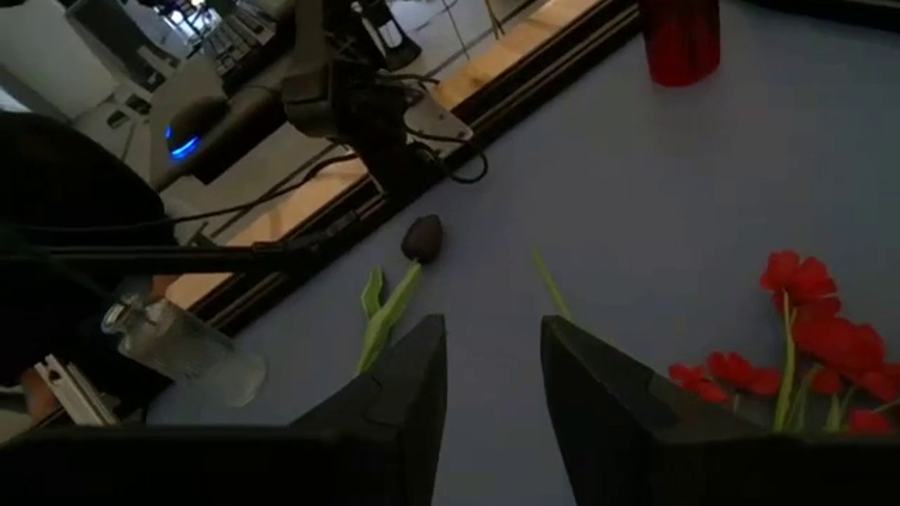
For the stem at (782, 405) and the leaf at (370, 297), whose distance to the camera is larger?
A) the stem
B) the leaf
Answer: B
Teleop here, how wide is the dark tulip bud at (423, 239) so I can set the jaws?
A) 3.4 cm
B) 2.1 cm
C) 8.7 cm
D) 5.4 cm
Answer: A
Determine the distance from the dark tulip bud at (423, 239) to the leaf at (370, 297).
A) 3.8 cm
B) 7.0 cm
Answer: B
